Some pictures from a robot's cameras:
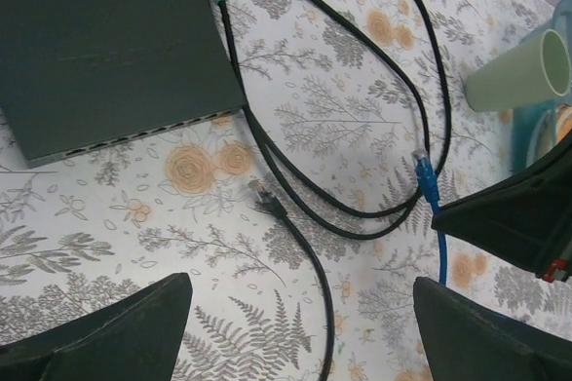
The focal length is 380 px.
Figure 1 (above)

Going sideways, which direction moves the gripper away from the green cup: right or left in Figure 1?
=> Left.
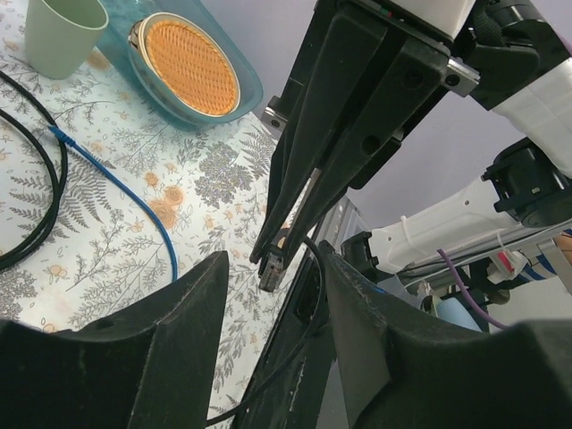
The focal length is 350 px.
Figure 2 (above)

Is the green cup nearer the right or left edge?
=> Left.
